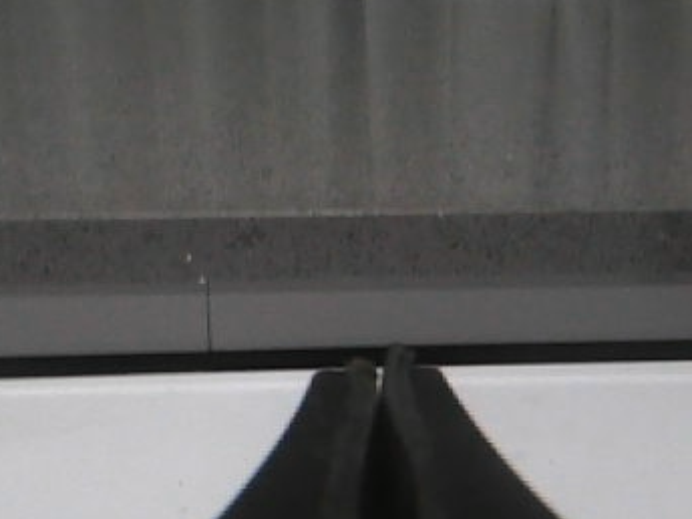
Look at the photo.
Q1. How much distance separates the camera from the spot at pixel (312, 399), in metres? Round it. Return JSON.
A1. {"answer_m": 0.12}

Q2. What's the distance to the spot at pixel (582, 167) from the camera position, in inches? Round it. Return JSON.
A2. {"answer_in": 23}

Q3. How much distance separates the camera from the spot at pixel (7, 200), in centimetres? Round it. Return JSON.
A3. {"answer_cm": 56}

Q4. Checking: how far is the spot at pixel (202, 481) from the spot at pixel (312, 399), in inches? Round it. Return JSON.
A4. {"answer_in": 15}

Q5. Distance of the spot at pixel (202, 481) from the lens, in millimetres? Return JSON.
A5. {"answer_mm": 487}

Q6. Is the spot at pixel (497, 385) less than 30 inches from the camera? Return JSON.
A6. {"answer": true}

